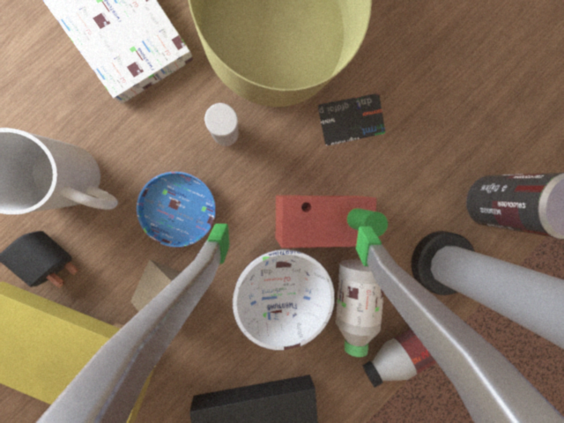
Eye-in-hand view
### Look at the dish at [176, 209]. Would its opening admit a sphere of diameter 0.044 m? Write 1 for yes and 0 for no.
1

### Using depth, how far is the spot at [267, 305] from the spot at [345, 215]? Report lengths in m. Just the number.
0.158

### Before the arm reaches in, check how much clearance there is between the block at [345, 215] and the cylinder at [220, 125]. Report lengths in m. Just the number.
0.085

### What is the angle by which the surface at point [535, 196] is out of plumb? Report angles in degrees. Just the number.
0

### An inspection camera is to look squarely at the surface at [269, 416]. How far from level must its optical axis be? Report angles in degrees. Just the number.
90

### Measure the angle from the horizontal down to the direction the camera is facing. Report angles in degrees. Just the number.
80

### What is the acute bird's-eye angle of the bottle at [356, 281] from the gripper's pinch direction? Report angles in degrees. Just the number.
88

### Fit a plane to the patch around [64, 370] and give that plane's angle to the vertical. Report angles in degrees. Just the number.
78

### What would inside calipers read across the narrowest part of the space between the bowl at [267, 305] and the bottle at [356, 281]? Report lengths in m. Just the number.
0.022

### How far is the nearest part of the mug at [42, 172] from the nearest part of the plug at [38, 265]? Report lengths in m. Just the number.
0.031

